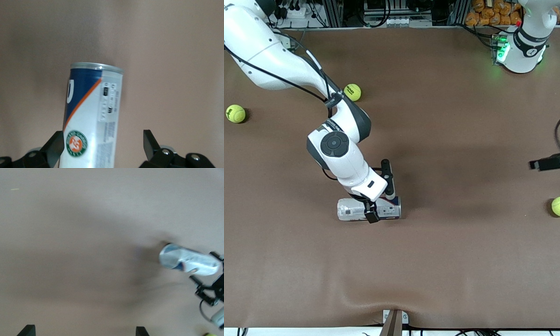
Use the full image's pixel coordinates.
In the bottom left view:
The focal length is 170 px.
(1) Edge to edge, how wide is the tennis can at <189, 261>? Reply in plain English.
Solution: A gripper closing on the tennis can at <189, 261> needs an opening of about 66 millimeters.
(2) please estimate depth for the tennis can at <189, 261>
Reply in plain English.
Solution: The tennis can at <189, 261> appears at a camera distance of 481 millimeters.
